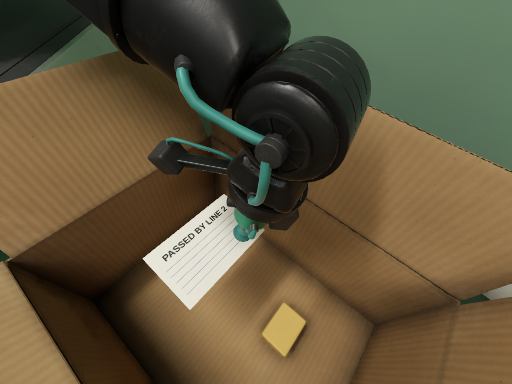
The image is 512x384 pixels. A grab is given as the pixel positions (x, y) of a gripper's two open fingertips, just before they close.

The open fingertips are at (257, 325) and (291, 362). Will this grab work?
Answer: Yes

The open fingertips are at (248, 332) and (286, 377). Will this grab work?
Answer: No

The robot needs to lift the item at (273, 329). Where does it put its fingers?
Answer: [[266, 313], [300, 345]]

